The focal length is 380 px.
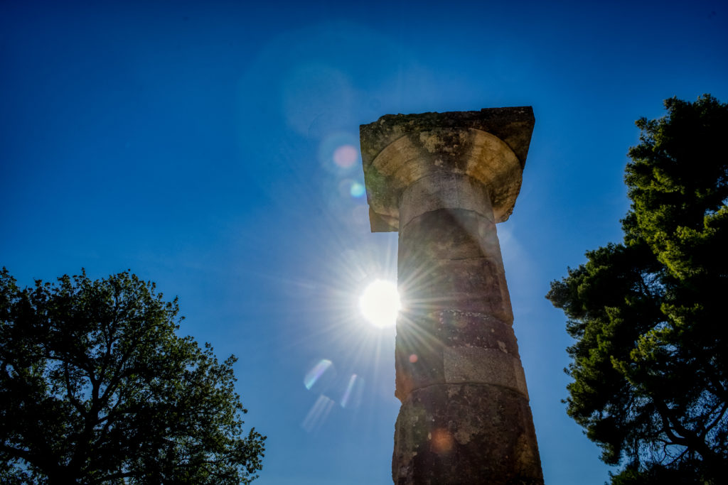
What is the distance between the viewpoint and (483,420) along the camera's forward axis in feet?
5.97

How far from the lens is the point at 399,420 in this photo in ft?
6.78

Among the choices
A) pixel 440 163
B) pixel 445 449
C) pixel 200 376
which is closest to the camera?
pixel 445 449

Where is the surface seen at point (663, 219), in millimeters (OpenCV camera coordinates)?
(7156, -543, 9117)

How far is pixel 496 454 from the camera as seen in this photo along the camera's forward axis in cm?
173

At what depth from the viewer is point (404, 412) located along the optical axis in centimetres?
204

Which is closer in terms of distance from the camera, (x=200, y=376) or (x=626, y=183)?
(x=626, y=183)

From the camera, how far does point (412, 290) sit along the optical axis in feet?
7.84

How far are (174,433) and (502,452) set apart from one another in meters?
12.4

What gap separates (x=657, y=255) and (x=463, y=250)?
10790mm

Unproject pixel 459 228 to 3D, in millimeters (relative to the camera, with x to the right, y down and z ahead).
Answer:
(622, -92, 2482)

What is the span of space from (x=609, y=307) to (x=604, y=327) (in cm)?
71

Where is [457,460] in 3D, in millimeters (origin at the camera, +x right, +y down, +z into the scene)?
(420, 981, 1717)

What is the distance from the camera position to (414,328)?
2256mm

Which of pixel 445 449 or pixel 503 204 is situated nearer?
pixel 445 449

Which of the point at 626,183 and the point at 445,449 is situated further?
the point at 626,183

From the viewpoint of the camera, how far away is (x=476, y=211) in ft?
8.77

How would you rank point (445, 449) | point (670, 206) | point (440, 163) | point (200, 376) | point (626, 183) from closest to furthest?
point (445, 449) → point (440, 163) → point (670, 206) → point (626, 183) → point (200, 376)

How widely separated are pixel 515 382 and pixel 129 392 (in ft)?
44.4

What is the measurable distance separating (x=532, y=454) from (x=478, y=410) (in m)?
0.32

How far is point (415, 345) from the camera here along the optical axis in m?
2.19

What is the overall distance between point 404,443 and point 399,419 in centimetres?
18

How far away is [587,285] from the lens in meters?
11.9
